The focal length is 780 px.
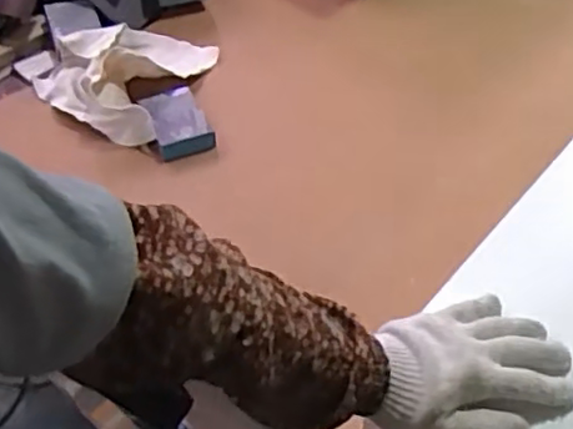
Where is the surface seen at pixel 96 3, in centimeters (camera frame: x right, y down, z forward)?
(-28.6, -31.9, 116.5)

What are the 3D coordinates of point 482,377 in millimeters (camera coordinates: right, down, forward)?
(147, 123, 588)

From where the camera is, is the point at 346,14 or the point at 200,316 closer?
the point at 200,316

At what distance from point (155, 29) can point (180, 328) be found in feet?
2.66

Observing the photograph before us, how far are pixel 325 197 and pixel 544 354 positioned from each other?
14.97 inches

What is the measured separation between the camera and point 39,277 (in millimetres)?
358

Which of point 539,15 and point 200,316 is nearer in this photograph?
point 200,316

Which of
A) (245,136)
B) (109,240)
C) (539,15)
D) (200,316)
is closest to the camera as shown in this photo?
(109,240)

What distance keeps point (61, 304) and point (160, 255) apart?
81mm

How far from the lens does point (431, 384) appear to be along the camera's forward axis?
576 millimetres

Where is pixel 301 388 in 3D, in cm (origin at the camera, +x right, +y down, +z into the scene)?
(1.0, 12.0, 53.4)

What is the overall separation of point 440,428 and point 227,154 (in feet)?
1.70

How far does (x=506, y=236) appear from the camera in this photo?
79.0 centimetres

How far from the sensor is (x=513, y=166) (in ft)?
3.09

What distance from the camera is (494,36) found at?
1129 millimetres

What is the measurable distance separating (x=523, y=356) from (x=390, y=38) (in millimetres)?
650

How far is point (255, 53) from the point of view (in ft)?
3.74

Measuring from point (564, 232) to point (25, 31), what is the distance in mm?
808

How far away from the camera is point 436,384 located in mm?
575

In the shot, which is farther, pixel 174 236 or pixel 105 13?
pixel 105 13

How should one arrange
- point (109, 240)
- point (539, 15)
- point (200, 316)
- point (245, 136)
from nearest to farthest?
point (109, 240)
point (200, 316)
point (245, 136)
point (539, 15)

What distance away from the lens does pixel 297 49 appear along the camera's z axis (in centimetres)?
114.0

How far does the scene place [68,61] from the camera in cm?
108.6
